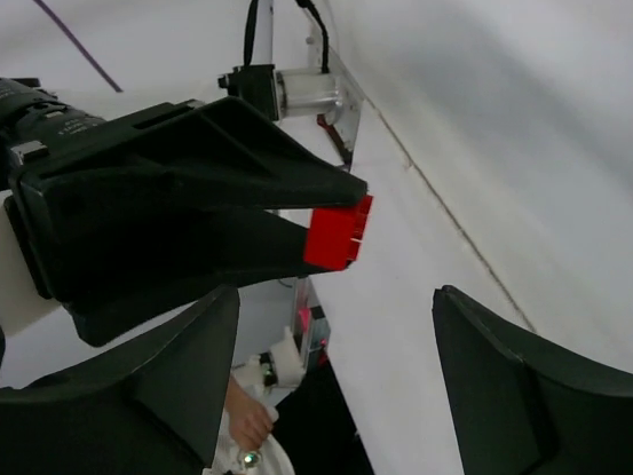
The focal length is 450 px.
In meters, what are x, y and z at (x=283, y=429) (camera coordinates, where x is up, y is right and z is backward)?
(-0.435, -0.074, -1.028)

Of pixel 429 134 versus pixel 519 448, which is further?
pixel 429 134

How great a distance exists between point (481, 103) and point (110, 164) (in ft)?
0.971

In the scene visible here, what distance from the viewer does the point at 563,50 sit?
275 millimetres

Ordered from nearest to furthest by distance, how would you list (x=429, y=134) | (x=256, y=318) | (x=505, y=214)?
(x=505, y=214) → (x=429, y=134) → (x=256, y=318)

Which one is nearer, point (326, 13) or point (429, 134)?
point (429, 134)

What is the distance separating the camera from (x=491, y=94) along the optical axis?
34.7 cm

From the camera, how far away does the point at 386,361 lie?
0.671m

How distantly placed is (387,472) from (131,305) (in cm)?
71.5

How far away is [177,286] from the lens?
0.201m

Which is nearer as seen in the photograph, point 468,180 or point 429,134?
point 468,180

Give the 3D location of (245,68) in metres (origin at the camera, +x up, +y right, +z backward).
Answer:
(0.216, -0.090, -0.574)

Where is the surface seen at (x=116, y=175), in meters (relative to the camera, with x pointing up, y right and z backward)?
(0.022, -0.070, -0.162)

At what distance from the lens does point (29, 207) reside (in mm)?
161

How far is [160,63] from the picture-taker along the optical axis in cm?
90.3

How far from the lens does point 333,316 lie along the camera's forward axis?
892mm

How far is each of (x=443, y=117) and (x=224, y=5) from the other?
2.048 feet

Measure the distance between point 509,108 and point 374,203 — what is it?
0.908ft

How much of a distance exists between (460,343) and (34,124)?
20.1 cm

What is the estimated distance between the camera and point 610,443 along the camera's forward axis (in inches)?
2.03

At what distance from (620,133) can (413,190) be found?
248 mm

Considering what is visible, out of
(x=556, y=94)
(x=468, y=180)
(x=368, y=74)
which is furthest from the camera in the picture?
(x=368, y=74)

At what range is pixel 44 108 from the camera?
21.8 cm
